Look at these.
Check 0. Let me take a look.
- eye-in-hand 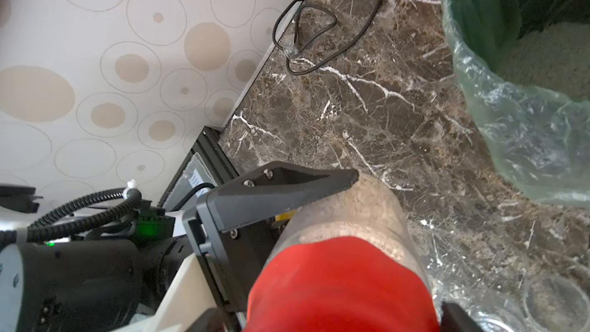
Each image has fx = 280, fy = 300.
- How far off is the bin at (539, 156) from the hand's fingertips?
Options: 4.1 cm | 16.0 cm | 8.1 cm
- 16.0 cm
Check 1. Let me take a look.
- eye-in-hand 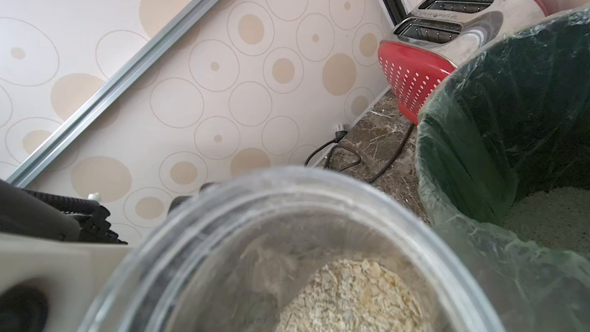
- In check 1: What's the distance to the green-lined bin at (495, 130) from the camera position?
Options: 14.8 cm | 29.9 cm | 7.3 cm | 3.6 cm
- 29.9 cm
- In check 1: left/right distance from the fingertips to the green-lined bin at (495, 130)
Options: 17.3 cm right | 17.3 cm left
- 17.3 cm right
